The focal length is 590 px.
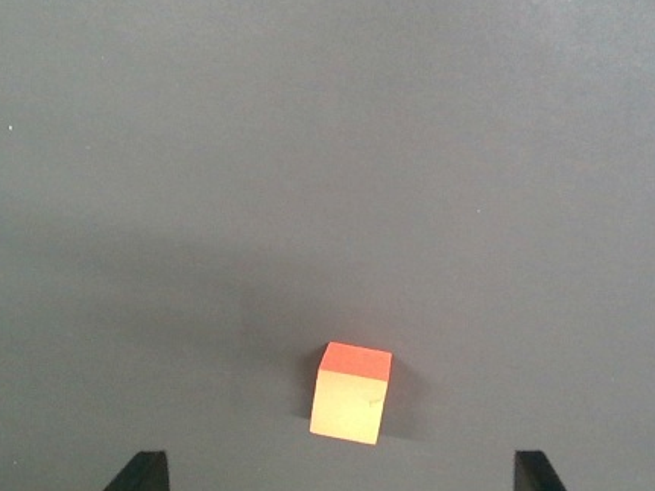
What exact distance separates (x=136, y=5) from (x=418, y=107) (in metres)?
0.253

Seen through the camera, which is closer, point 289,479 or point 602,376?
point 602,376

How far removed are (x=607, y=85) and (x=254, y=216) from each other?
1.045 ft

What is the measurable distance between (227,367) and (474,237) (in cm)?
26.6

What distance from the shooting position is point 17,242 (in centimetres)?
57.8

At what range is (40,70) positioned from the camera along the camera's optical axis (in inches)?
21.14

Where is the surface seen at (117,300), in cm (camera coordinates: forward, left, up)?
(57.6, 20.0, -5.3)

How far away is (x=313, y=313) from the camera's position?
0.548 m

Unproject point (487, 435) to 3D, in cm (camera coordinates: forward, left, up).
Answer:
(54.9, -15.3, -18.3)

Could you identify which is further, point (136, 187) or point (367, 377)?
point (136, 187)

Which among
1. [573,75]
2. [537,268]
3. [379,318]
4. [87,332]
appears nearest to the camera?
[573,75]

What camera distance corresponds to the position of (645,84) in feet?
1.513

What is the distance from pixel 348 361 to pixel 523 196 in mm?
209

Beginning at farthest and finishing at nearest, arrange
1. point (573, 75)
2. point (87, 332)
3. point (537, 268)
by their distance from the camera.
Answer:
point (87, 332) → point (537, 268) → point (573, 75)

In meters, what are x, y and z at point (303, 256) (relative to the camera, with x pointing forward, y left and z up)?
(0.537, 0.021, -0.010)

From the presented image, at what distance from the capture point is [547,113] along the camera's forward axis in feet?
1.568

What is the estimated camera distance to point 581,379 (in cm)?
52.3

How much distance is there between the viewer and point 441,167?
50.1 centimetres

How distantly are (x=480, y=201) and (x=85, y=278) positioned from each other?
37.7 centimetres

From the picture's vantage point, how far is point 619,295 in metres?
0.501

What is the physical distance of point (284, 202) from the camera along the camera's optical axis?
0.529 metres

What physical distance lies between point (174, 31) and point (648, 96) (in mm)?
397
